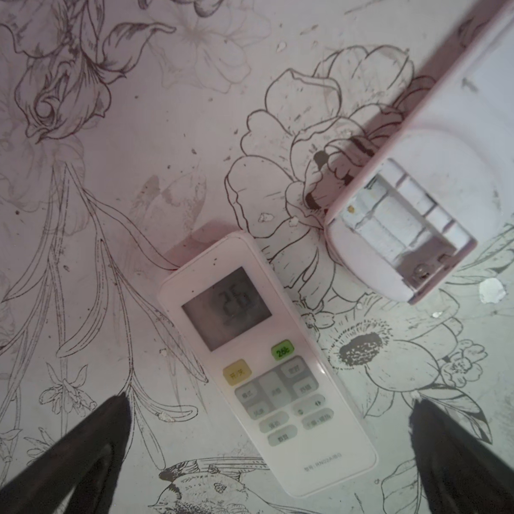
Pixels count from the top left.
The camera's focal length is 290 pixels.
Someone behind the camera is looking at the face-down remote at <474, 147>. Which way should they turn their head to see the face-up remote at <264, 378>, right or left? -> Left.
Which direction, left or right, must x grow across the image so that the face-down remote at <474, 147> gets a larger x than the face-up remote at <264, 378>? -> Right.
